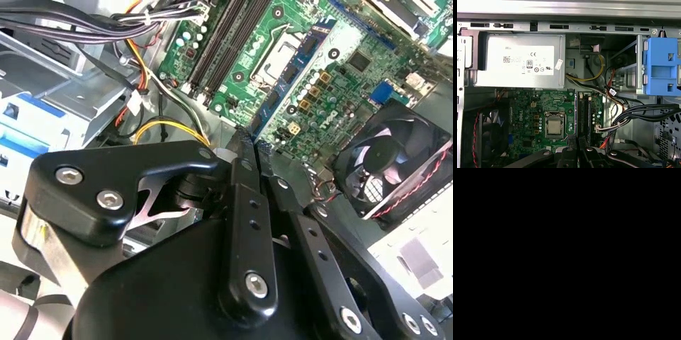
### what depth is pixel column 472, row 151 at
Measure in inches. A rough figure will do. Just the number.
8

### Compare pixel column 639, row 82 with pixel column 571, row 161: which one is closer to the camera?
pixel column 571, row 161

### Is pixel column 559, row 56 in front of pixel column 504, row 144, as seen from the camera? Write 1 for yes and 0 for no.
1

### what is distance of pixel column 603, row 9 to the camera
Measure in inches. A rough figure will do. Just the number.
7

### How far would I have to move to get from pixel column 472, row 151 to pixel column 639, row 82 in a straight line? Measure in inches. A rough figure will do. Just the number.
10

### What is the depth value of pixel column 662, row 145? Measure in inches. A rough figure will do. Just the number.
13

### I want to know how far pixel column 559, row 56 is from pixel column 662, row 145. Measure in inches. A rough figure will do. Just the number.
13

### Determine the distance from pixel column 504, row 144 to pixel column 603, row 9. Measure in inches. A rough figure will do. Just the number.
12

